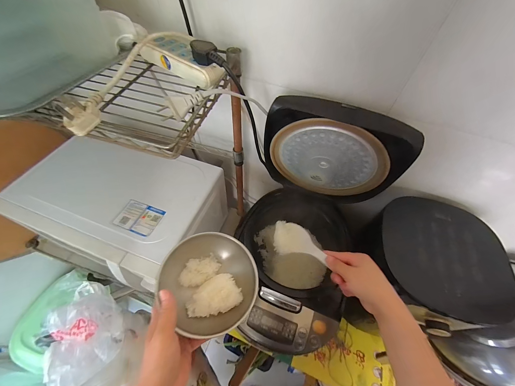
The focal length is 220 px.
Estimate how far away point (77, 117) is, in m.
0.228
